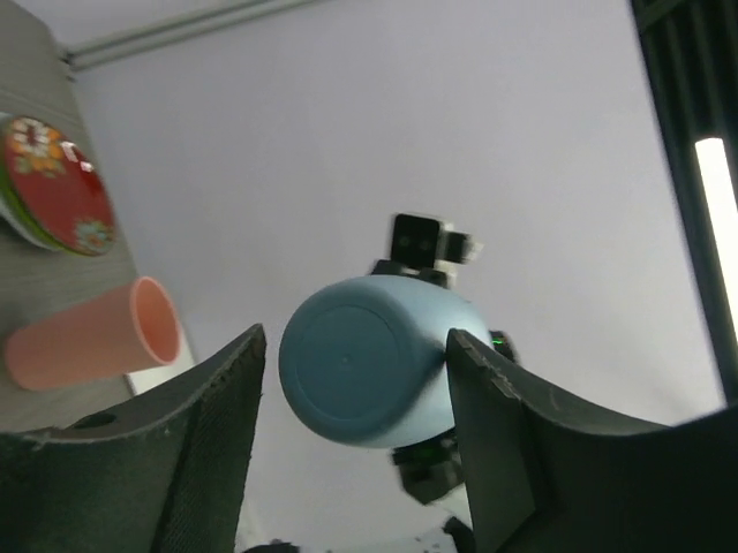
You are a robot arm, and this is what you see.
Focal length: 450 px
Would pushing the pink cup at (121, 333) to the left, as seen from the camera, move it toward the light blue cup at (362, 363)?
no
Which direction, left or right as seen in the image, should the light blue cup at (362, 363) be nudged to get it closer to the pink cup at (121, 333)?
left
